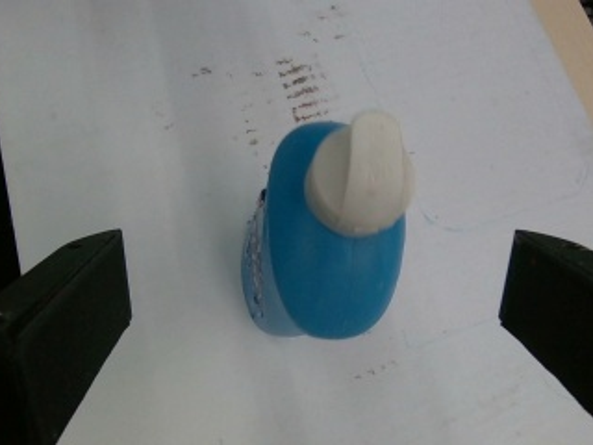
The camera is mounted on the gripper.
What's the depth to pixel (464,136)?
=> From where the picture was taken, pixel (464,136) is about 14.2in away.
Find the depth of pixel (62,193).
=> The depth of pixel (62,193) is 11.3in.
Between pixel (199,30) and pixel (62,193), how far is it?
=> Going straight from pixel (62,193) to pixel (199,30) covers 6.9in.
